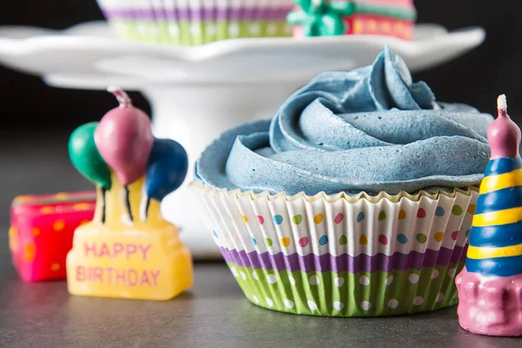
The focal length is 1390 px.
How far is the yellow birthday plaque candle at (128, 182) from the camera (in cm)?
35.4
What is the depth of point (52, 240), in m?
0.377
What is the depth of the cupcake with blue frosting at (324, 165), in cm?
32.3
